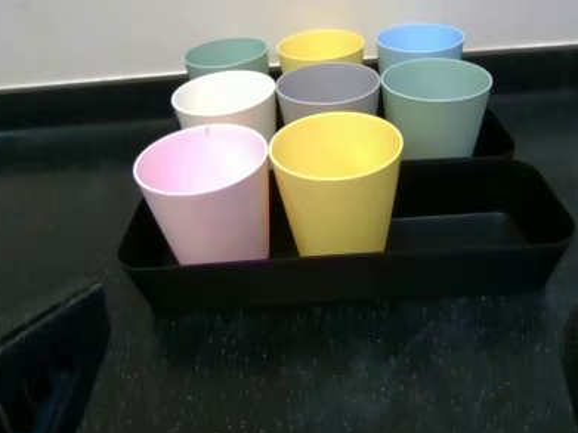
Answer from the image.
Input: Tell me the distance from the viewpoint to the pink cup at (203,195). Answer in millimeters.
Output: Approx. 251mm
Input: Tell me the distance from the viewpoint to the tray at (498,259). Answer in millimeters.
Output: Approx. 273mm
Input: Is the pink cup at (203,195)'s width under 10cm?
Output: Yep
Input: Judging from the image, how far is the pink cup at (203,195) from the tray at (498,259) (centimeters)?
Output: Approx. 16.9cm
